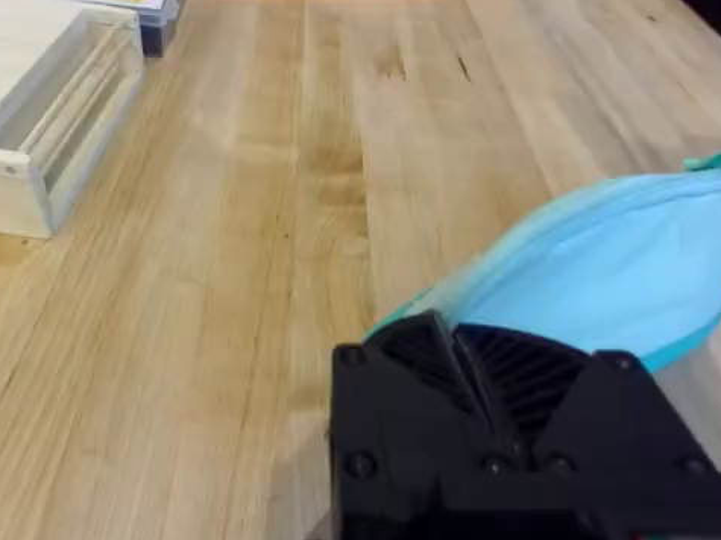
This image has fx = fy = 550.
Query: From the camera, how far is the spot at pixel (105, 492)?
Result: The spot at pixel (105, 492) has a depth from the camera of 214 millimeters.
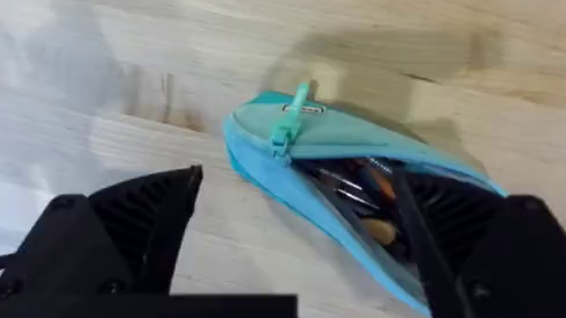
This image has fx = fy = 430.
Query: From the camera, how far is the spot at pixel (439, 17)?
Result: The spot at pixel (439, 17) has a depth from the camera of 345 millimeters.
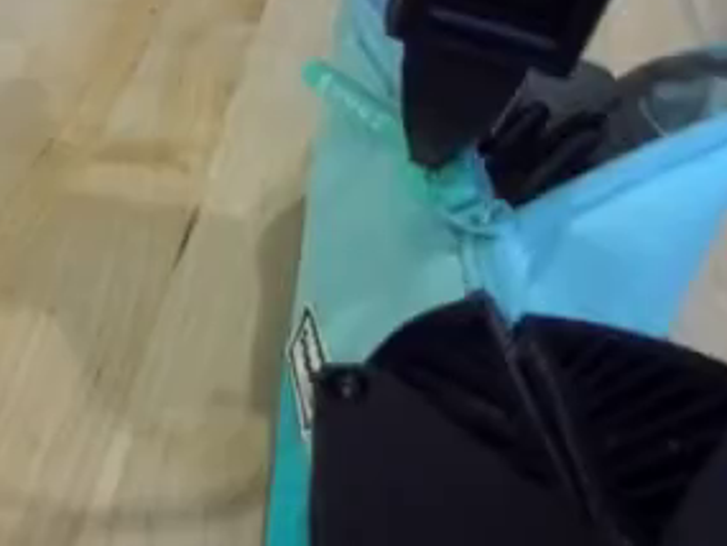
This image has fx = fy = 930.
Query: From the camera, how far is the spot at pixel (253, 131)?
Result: The spot at pixel (253, 131) has a depth from the camera of 403 millimeters.
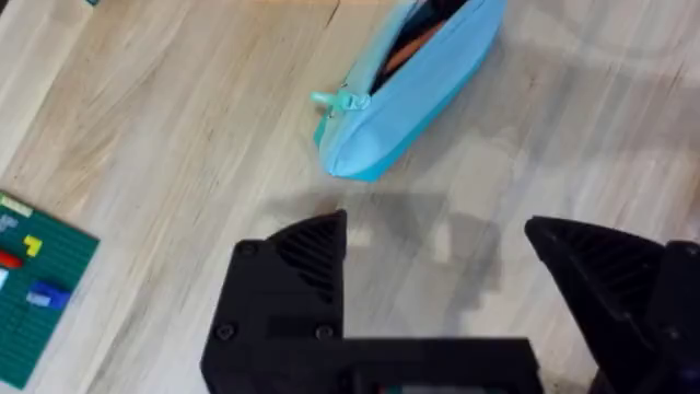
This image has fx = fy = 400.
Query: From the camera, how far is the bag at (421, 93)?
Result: The bag at (421, 93) has a depth from the camera of 324 millimeters.
